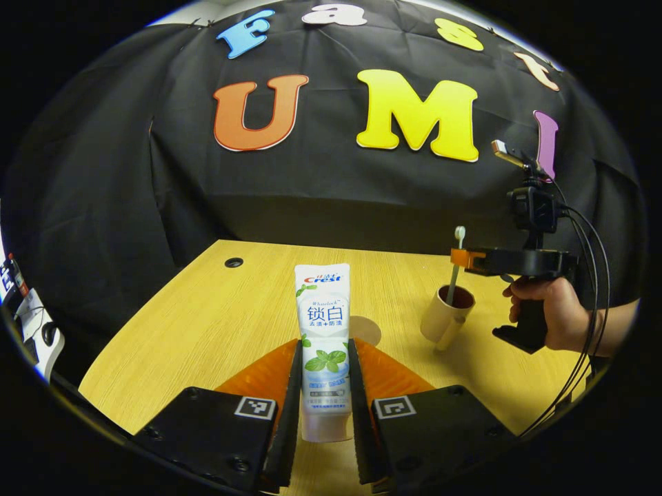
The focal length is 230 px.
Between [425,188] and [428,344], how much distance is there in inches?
16.08

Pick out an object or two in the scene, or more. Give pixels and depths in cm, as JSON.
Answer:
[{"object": "tan cup", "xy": [445, 316], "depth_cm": 27.1}, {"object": "brown coaster", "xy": [365, 331], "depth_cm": 32.8}, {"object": "wooden tabletop", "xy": [200, 331], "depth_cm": 29.2}, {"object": "toothpaste", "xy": [325, 344], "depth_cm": 12.3}]

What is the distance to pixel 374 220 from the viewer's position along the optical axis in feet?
1.786

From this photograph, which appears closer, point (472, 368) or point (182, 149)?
point (472, 368)

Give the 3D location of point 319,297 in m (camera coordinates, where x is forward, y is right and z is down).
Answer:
(0.139, -0.007, 0.037)

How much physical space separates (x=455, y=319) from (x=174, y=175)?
78.5 centimetres

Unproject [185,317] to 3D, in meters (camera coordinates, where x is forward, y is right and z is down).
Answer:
(0.311, -0.263, 0.142)

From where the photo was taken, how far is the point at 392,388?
0.259 feet

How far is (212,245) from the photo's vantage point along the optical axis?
566 mm

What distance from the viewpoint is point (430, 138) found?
1.460 ft

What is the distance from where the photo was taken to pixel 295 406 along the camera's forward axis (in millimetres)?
70

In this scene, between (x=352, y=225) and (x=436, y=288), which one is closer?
(x=436, y=288)

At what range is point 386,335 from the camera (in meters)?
0.318

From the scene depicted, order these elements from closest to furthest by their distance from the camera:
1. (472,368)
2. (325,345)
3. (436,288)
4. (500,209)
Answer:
(325,345), (472,368), (436,288), (500,209)

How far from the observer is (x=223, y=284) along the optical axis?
1.360ft

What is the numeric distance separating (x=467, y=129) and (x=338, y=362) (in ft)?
2.088

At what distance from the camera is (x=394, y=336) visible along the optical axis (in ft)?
1.037

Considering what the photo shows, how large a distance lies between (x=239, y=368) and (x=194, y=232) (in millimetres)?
536
